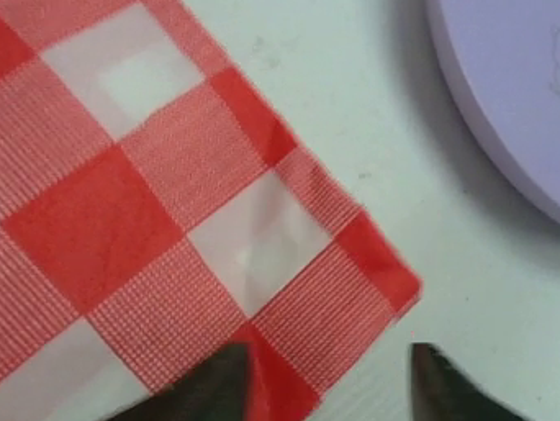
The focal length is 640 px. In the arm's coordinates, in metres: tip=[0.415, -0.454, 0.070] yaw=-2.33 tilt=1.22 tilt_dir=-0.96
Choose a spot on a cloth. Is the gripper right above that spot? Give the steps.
Cloth: at (76, 205)
Going straight down, the gripper lands at: (267, 381)
Offset right in the picture ≈ -0.057 m
Offset up in the picture ≈ 0.043 m
Picture right, in the arm's axes = (cos(yaw), sin(yaw)) = (cos(-2.33), sin(-2.33)) = (-0.688, -0.725)
Picture up, in the arm's axes = (-sin(yaw), cos(yaw)) = (0.725, -0.688)
Move = offset right × picture right + offset up × picture up = -0.057 × (-0.688, -0.725) + 0.043 × (0.725, -0.688) = (0.070, 0.012) m
Target = tip + move = (0.415, -0.454) + (0.070, 0.012) = (0.485, -0.442) m
Distance to move = √(0.070² + 0.012²) = 0.071 m
Lined up (within 0.02 m)? 0.071 ≥ 0.02, so no
